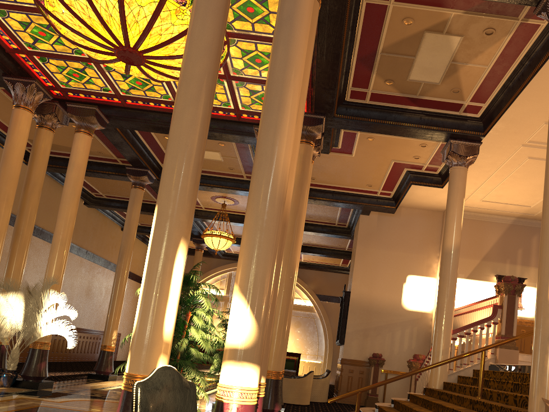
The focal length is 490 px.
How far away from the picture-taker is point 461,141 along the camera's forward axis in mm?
9868

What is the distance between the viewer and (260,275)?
4.31 metres

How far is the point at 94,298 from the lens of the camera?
20.7m

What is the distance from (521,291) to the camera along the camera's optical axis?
29.5ft

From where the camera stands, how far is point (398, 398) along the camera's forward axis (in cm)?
911

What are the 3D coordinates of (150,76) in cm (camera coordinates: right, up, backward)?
(-215, 219, -922)

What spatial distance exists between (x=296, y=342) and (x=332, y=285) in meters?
3.60

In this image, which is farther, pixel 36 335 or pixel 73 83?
pixel 73 83

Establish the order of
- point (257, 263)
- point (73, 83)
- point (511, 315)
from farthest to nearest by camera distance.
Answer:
point (73, 83) → point (511, 315) → point (257, 263)

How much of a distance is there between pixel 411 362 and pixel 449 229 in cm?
316

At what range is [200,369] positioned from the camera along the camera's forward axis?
840 inches

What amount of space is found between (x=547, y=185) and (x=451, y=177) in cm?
457

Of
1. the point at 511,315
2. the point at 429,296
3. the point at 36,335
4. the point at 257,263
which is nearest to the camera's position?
the point at 257,263

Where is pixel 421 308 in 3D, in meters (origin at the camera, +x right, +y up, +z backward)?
(4.59, -3.11, -14.50)

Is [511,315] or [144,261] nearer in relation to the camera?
[511,315]

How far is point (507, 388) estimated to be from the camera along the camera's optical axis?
6457 millimetres

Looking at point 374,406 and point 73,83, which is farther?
point 374,406

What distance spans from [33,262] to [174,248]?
13714mm

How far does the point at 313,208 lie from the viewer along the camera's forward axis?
16.7 metres

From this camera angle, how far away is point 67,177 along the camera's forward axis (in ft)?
35.6

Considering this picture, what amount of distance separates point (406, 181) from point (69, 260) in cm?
1257

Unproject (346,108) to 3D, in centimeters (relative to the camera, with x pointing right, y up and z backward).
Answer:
(138, 187, -992)

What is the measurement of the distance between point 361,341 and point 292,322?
1144cm
